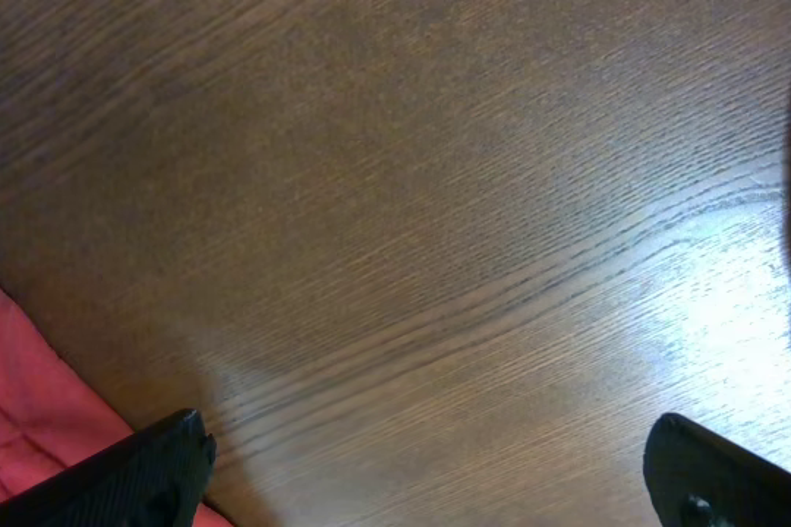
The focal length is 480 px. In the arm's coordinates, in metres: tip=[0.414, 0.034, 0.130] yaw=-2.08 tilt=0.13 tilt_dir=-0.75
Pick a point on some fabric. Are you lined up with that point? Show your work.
Fabric: at (38, 422)
Going straight down, the gripper lands at: (419, 249)
Error right in the image ≈ -0.171 m
Error up in the image ≈ -0.070 m
Image right, in the arm's axes = (cos(yaw), sin(yaw)) = (cos(-2.08), sin(-2.08)) = (-0.487, -0.873)
Image up, in the arm's axes = (-sin(yaw), cos(yaw)) = (0.873, -0.487)
Move = error right × image right + error up × image up = -0.171 × (-0.487, -0.873) + (-0.070) × (0.873, -0.487) = (0.022, 0.183) m
Target = tip + move = (0.414, 0.034) + (0.022, 0.183) = (0.436, 0.217) m
Length of the move = √(0.022² + 0.183²) = 0.184 m
Lined up (within 0.02 m)? 0.184 ≥ 0.02, so no
